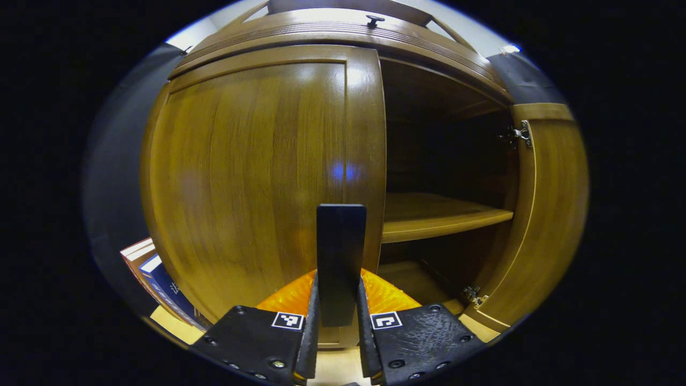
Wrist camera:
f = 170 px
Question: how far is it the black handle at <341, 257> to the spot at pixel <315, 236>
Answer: Approximately 27 millimetres.

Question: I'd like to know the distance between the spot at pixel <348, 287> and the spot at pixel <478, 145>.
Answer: Approximately 361 millimetres.

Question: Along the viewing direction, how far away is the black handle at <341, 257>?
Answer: Approximately 104 millimetres.

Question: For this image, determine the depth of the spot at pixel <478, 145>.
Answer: Approximately 249 millimetres.

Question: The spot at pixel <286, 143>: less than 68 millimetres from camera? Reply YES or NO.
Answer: NO.

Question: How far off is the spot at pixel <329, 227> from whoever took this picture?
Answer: Approximately 100 millimetres.

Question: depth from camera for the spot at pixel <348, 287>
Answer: Approximately 108 millimetres.

